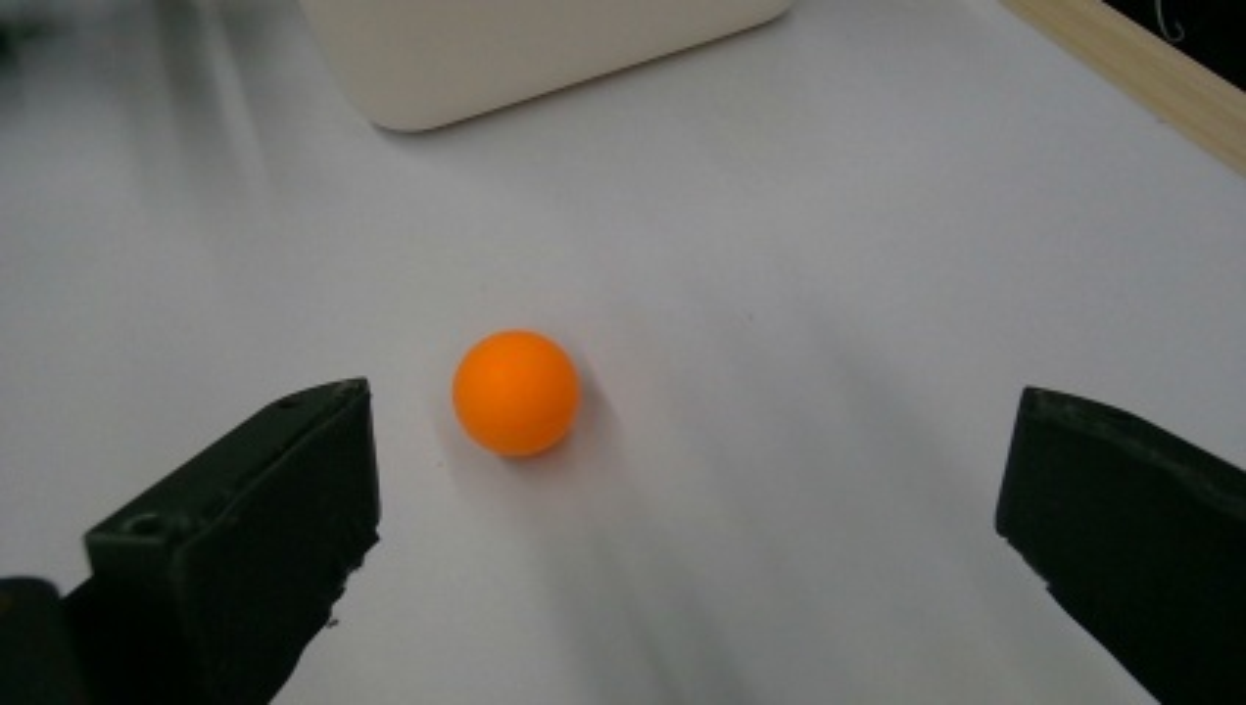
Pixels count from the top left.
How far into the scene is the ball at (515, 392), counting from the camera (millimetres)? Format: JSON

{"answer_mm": 188}

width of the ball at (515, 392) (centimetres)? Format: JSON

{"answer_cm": 3.8}

